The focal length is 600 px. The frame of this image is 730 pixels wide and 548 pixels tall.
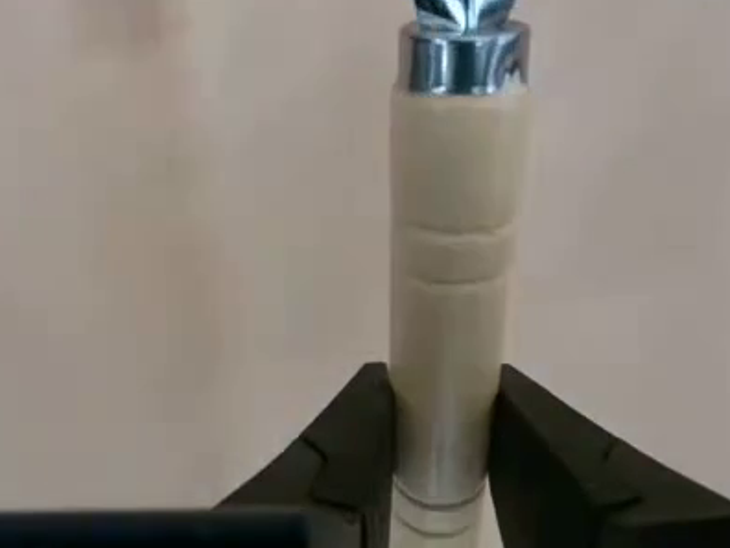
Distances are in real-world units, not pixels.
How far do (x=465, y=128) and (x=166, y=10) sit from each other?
144mm

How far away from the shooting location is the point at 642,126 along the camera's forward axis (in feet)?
0.616

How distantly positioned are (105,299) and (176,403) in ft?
0.126

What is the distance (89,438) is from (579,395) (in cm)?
15.8

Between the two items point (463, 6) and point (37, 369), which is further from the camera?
point (37, 369)

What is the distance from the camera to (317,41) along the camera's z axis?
18.0 centimetres

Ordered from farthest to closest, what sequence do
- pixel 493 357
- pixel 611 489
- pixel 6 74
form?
pixel 6 74
pixel 493 357
pixel 611 489

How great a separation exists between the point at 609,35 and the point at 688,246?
0.235 feet

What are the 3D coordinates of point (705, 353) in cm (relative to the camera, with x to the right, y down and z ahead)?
(11.3, 2.7, 19.5)

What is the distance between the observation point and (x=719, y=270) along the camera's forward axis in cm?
19.3

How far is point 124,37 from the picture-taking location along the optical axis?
17.6cm

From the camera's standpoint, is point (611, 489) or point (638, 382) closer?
point (611, 489)

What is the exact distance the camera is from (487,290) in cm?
7.7

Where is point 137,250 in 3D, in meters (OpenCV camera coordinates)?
(-0.069, -0.007, 0.182)

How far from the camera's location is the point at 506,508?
3.36 inches

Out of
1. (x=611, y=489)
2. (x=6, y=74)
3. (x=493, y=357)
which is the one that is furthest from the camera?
(x=6, y=74)

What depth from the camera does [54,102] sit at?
0.580 feet

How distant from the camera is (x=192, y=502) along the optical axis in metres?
0.190

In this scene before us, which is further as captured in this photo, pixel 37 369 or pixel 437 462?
pixel 37 369

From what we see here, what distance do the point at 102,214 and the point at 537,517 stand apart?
15.5 cm

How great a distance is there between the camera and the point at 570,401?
195 millimetres

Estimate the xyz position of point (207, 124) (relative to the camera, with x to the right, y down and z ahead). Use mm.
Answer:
(-47, -45, 180)

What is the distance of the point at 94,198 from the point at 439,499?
141 mm
